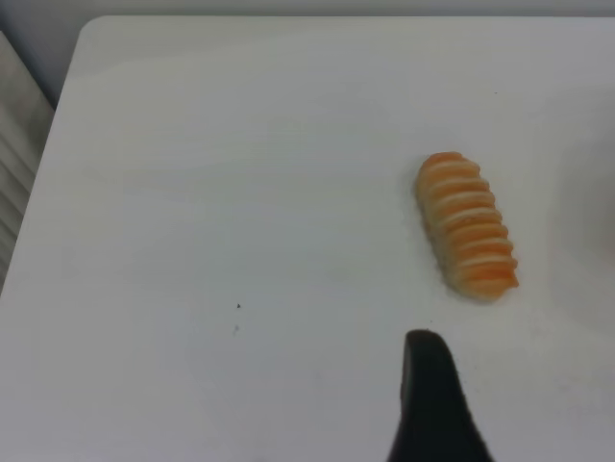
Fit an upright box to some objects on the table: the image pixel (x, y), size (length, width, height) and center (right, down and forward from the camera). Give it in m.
1. orange bread roll: [473, 249], [0.140, 0.059, 0.040], [0.138, -0.003, 0.525] m

